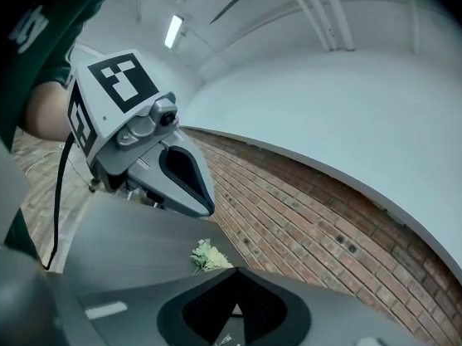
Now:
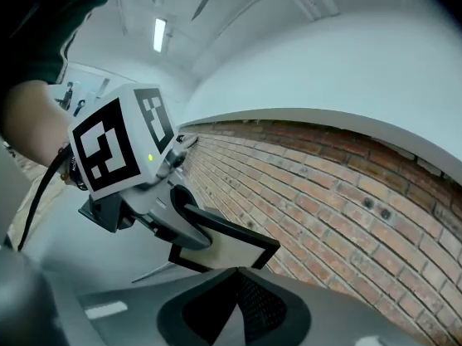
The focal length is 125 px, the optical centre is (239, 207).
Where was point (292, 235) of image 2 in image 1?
[280, 254]
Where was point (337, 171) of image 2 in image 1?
[321, 210]
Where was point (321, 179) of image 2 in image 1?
[307, 214]
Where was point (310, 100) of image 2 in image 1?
[310, 149]
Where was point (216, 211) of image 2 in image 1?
[215, 224]
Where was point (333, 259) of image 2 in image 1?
[310, 276]
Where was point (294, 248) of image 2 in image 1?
[280, 265]
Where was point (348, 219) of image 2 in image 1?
[324, 249]
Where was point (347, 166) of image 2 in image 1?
[330, 208]
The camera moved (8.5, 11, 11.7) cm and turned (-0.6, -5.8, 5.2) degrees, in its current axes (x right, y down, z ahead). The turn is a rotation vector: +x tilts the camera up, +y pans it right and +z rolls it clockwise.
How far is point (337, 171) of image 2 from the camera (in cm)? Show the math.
Same point in image 1: (321, 210)
Lens distortion: too large to triangulate
Depth by eye ≈ 40.6 cm
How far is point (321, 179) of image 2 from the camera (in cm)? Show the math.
Same point in image 1: (307, 214)
Lens distortion: too large to triangulate
Depth by eye ≈ 44.8 cm
